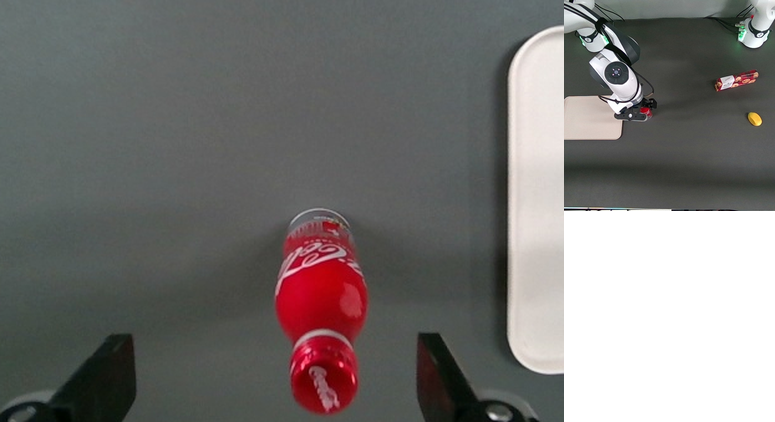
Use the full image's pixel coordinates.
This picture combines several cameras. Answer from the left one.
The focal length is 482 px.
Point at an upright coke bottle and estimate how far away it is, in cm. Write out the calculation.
Position in the image: (316, 308)
Endpoints: (275, 312), (367, 312)
Apparent size = 367 − 275 = 92 px
True size ≈ 4.8 cm
Depth = focal length × true size / apparent size = 482 × 4.8 / 92 = 25.1 cm
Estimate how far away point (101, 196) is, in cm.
37.3
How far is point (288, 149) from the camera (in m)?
0.366
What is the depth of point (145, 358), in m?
0.395
